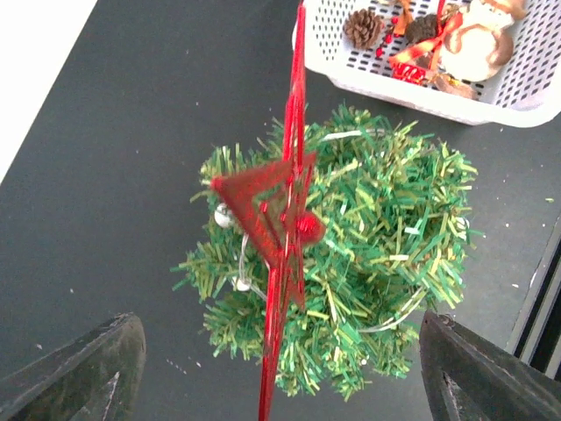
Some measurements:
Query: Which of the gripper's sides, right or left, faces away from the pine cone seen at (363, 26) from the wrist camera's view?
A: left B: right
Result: A
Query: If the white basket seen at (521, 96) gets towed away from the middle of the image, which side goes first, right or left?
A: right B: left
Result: A
